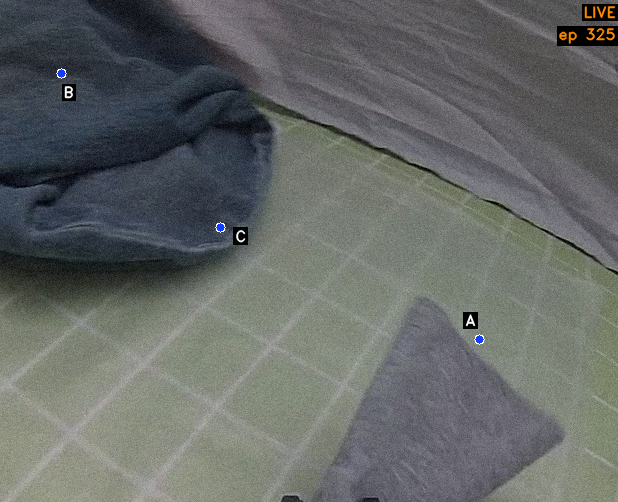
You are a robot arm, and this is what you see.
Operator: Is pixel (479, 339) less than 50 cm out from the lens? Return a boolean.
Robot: true
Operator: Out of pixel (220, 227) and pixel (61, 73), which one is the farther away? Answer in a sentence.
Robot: Ranking pixel (220, 227) and pixel (61, 73) by depth, the farther comes out as pixel (61, 73).
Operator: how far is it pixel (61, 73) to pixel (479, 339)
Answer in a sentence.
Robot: The actual distance between pixel (61, 73) and pixel (479, 339) is close to 32.8 cm.
